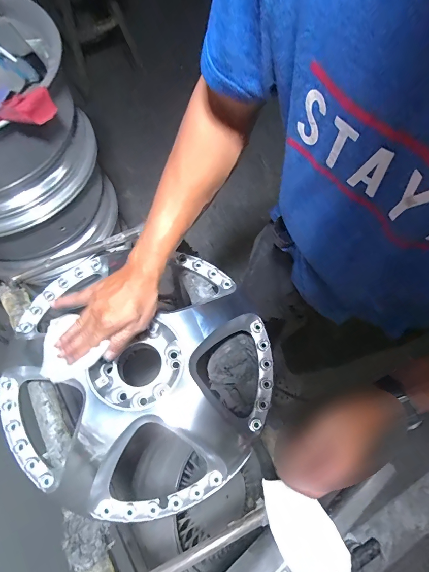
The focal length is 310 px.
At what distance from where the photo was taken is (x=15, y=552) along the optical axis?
0.567 meters

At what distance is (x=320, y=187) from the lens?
1.010 feet

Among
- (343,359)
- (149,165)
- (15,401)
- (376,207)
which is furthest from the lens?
(149,165)

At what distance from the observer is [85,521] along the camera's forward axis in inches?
15.59

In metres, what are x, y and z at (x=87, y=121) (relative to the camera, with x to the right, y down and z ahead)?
(-0.313, -0.396, 0.785)

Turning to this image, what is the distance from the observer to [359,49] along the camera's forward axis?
0.665ft

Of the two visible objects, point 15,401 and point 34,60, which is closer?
point 15,401

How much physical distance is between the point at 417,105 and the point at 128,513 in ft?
1.703

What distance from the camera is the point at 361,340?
105.3 centimetres

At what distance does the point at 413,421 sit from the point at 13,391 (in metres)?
0.551

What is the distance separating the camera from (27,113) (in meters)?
0.550

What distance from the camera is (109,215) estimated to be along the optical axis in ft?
3.044

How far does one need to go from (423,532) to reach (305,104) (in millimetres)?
1349

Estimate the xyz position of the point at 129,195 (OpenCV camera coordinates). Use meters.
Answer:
(-0.387, -0.396, 1.417)

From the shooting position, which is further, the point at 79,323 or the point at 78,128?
the point at 78,128

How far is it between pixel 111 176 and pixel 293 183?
1.269 meters

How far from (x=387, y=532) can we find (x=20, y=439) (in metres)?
1.149

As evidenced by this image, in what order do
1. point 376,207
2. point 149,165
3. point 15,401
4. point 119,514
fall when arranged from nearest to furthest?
point 376,207, point 119,514, point 15,401, point 149,165

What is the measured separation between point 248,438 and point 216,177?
379mm

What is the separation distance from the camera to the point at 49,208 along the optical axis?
2.307ft

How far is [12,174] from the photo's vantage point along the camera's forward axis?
619 millimetres

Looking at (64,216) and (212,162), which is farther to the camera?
(64,216)

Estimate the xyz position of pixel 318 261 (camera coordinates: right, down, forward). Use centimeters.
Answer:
(13.9, -2.9, 42.0)
